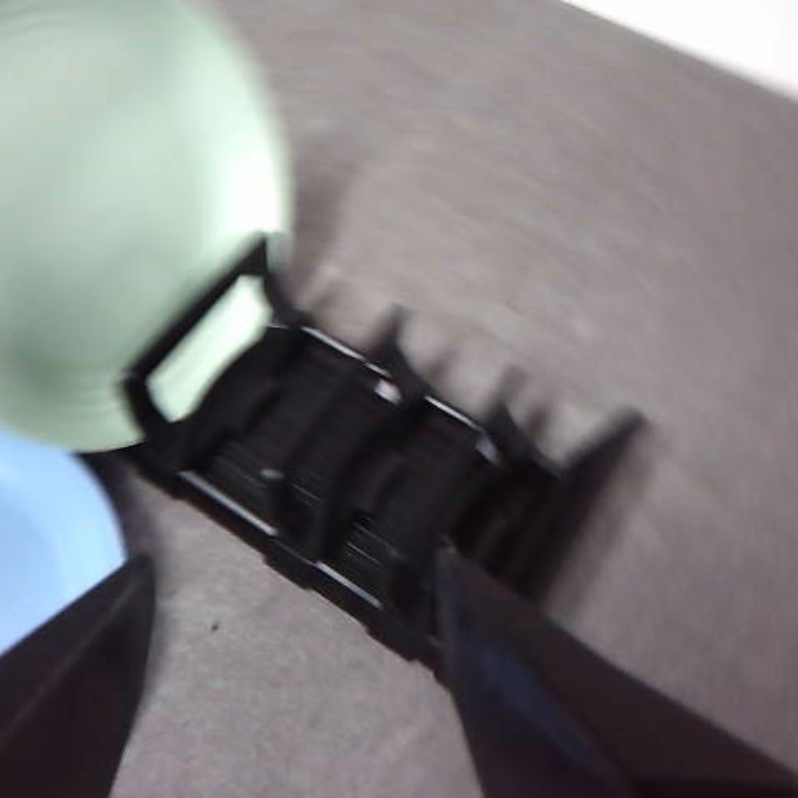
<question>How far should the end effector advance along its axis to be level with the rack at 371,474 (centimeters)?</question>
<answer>Approx. 21.3 centimeters.</answer>
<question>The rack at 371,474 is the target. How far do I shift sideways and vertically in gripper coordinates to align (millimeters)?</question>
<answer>It's 37 millimeters right and 91 millimeters down.</answer>
